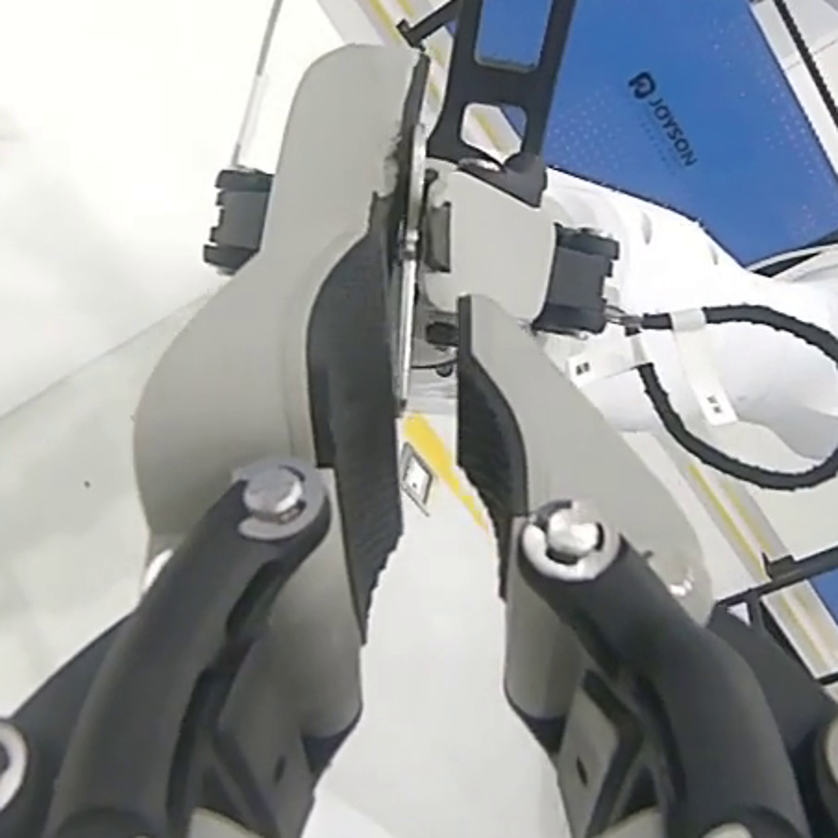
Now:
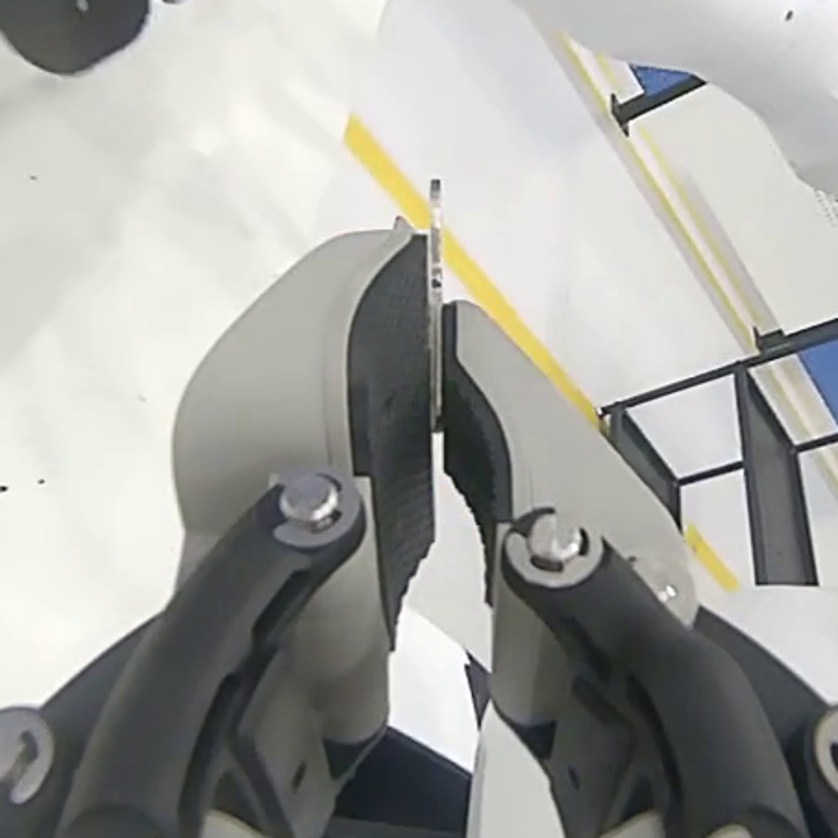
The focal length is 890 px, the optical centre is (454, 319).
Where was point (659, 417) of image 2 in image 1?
hidden
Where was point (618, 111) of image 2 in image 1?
hidden
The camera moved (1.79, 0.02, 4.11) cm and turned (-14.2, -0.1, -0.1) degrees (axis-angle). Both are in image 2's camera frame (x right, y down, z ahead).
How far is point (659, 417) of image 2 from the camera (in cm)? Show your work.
In image 1: hidden, so can't triangulate
Depth by eye ≈ 310.2 cm
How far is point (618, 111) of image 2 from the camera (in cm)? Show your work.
In image 1: hidden, so can't triangulate
Depth by eye ≈ 376.2 cm
